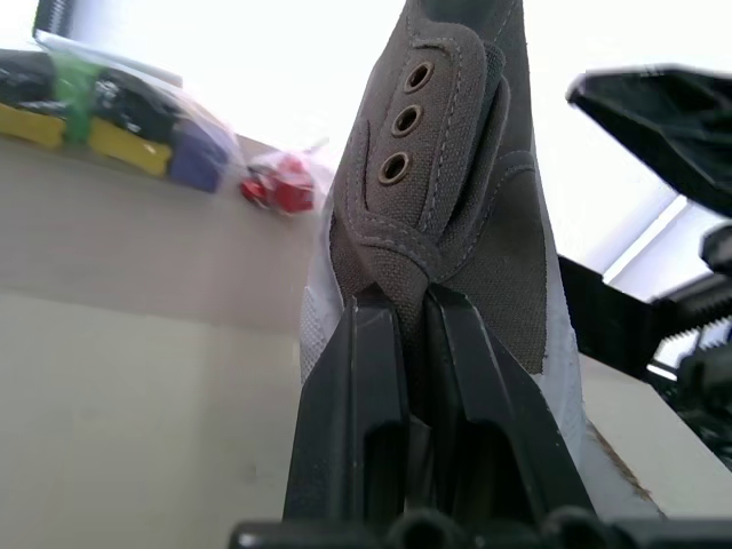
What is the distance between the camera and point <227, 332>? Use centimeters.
The camera sees point <227, 332> at a depth of 31.2 centimeters.
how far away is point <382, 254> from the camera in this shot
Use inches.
Measured from the camera, point <382, 254> is 3.6 inches away.
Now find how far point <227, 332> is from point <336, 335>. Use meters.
distance from point <336, 335> to point <227, 332> is roughly 0.257 meters
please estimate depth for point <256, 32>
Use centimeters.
The distance from the camera to point <256, 32> is 70.7 centimeters.
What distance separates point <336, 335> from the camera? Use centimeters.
The distance from the camera to point <336, 335> is 7.4 centimeters.
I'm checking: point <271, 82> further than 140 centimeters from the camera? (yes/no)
no
